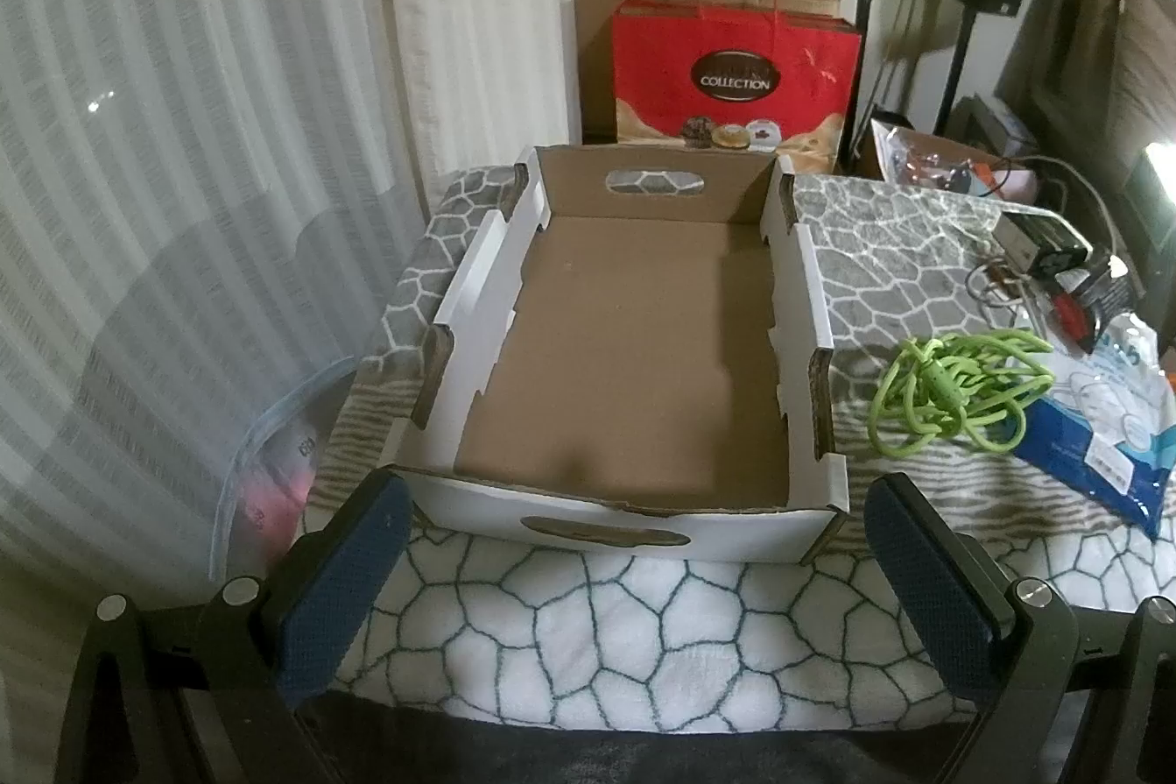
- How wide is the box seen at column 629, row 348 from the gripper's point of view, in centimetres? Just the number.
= 18.8
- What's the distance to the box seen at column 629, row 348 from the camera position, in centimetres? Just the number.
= 32.0
